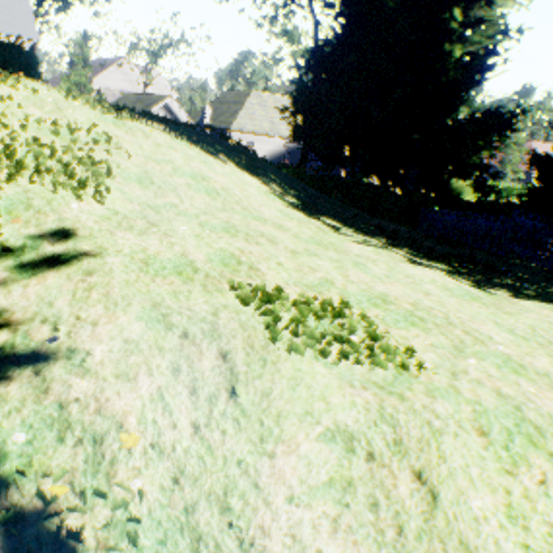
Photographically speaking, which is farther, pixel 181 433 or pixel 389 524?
pixel 181 433

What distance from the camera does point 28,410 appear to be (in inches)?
137

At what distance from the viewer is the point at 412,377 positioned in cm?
468

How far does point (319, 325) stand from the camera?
5.17 m

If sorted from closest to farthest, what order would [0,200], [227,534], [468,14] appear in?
[227,534] → [0,200] → [468,14]

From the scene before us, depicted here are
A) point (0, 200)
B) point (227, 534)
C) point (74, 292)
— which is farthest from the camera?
point (0, 200)

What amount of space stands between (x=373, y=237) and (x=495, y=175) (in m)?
31.7

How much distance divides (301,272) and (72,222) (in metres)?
2.42

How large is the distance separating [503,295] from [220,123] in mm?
59397

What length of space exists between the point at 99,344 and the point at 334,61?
36.8 meters

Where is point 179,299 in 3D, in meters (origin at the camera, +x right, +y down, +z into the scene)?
(-0.79, 0.19, 4.84)

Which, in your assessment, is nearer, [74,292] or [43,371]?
[43,371]

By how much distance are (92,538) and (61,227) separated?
11.6ft

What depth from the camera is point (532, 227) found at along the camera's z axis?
18.1 metres

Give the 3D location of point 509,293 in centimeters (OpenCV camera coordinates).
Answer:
(306, 24, 907)

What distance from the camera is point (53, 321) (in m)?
4.31

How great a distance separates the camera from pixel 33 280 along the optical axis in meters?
4.93

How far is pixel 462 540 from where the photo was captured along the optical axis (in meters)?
3.55

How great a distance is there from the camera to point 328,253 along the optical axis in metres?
7.92

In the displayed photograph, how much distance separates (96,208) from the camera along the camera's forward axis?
6635 millimetres

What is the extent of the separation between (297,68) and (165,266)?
35926mm

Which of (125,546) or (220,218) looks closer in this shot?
(125,546)

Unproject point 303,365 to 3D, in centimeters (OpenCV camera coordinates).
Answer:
(16, 61, 434)
